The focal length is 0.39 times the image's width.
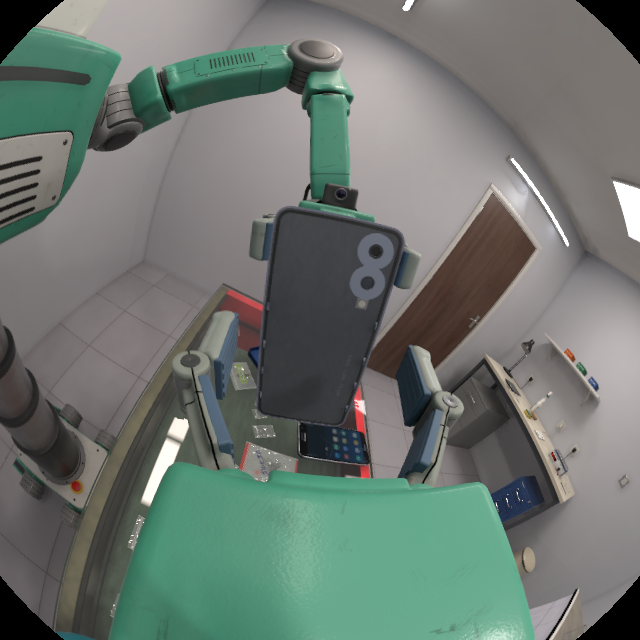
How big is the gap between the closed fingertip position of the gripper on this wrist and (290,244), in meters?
0.064

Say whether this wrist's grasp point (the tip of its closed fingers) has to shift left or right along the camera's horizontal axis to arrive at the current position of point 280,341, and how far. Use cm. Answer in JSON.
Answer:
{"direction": "left", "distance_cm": 2.8}

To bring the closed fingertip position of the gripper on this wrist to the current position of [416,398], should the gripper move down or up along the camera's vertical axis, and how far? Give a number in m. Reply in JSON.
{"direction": "down", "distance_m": 0.017}

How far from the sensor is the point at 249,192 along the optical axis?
1553 millimetres

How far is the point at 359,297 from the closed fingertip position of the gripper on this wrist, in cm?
4.4

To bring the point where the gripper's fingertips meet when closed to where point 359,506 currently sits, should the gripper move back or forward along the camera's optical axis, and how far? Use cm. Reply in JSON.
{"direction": "back", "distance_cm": 9.1}

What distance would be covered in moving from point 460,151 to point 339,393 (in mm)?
1991

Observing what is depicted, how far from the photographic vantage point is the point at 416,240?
1715 millimetres

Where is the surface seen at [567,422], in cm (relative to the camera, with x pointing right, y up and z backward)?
(223.7, -92.6, -127.9)

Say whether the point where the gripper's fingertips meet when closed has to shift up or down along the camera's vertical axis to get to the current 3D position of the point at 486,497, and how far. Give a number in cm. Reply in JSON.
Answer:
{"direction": "down", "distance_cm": 2.2}

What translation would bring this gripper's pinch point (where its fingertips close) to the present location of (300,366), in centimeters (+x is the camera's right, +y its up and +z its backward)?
(-1.5, -1.5, -4.6)

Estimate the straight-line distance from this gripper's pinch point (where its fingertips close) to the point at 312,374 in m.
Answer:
0.054

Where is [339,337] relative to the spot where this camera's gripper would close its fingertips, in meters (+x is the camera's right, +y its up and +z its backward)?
(0.011, 0.006, -0.034)

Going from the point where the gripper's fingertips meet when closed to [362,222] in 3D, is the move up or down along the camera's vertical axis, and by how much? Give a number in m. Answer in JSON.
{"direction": "up", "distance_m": 0.072}

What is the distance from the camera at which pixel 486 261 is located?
1.761 meters

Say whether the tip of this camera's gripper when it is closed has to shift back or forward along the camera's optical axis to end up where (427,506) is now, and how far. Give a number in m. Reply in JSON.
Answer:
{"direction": "back", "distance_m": 0.090}

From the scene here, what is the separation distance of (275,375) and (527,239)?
251.8cm

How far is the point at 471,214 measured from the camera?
155.0 centimetres

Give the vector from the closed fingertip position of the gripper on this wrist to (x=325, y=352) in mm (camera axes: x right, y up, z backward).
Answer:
(2, -4, -40)

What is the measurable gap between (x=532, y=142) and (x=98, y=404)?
3.328 m
